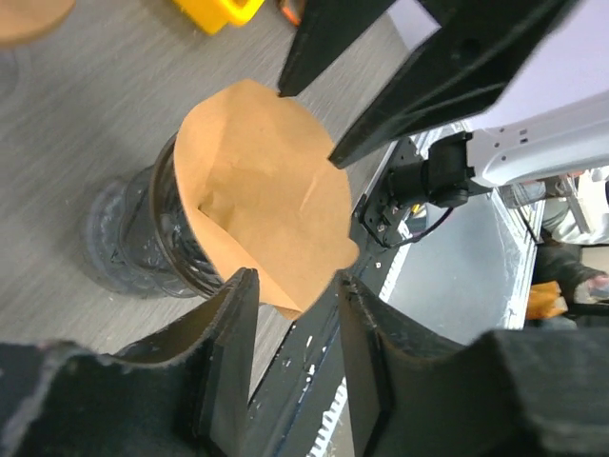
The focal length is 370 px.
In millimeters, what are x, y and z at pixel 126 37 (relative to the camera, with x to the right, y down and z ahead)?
(-166, -178, 341)

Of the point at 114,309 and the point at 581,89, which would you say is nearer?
the point at 114,309

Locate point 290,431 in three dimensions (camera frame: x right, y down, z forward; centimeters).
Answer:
(-1.6, 22.3, 41.1)

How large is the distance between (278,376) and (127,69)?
343mm

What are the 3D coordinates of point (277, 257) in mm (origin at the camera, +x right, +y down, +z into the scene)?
(-16, 15, 209)

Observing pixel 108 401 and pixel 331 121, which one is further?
pixel 331 121

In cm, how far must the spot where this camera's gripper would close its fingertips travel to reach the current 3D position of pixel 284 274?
5.5

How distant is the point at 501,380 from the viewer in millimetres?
35

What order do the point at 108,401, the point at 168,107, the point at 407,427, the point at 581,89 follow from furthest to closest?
1. the point at 581,89
2. the point at 168,107
3. the point at 407,427
4. the point at 108,401

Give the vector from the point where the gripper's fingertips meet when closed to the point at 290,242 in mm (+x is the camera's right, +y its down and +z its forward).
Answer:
(-5, -12, 62)

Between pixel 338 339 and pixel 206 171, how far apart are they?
326 millimetres

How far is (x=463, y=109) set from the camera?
17.3cm

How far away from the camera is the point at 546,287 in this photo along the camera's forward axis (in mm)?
2897

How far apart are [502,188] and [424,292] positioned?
42.8 centimetres

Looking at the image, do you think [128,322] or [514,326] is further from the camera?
[514,326]

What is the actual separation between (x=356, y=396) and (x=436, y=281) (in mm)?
588

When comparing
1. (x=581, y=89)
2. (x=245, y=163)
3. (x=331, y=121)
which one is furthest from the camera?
(x=581, y=89)

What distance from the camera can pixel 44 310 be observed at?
0.278 metres

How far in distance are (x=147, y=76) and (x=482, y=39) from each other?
32.5 centimetres

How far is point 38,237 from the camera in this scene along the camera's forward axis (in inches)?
11.07

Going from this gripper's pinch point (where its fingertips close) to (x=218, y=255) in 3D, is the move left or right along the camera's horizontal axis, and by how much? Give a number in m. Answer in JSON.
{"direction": "left", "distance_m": 0.036}

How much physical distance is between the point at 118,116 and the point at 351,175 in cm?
30.7

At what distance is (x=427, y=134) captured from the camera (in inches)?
26.84

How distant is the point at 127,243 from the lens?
0.232 m

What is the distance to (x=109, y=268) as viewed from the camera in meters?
0.274

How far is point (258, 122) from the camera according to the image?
7.85 inches

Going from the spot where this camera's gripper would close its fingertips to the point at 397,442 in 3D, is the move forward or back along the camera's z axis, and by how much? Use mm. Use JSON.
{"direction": "back", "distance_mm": 81}
